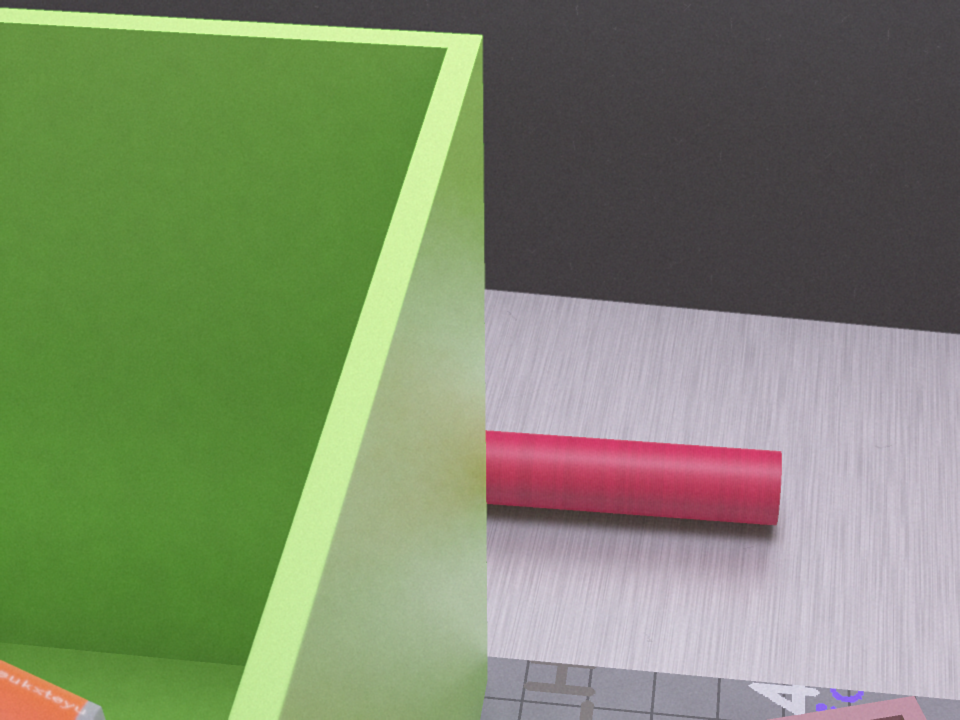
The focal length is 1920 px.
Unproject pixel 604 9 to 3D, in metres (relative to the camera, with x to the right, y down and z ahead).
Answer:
(0.054, -0.153, 0.837)

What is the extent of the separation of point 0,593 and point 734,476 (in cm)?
23.8

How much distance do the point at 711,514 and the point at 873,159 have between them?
10.89 inches

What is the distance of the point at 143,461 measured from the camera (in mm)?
550

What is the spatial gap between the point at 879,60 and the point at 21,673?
604mm

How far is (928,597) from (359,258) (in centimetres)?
23.9

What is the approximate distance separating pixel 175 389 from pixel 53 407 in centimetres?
3.8

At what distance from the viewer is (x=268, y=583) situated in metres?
0.572

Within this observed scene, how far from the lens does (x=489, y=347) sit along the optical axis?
0.733 m

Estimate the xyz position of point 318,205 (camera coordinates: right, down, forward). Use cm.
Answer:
(-4.1, -3.9, 49.0)

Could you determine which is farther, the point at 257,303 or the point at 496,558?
the point at 496,558

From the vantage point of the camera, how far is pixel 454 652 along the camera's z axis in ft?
1.646

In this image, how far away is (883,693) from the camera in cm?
58.7

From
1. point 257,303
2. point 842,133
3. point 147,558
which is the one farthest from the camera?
point 842,133

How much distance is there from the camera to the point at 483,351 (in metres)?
0.516

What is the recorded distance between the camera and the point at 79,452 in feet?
1.809

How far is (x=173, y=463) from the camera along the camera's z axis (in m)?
0.549

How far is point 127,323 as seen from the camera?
0.521m

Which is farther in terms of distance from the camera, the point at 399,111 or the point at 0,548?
the point at 0,548

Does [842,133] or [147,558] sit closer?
[147,558]

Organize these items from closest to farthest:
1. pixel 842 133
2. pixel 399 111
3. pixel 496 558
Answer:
pixel 399 111
pixel 496 558
pixel 842 133

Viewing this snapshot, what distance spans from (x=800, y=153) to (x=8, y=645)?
431 mm

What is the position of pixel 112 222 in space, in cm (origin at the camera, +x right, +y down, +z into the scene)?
(-9.6, -3.6, 50.2)
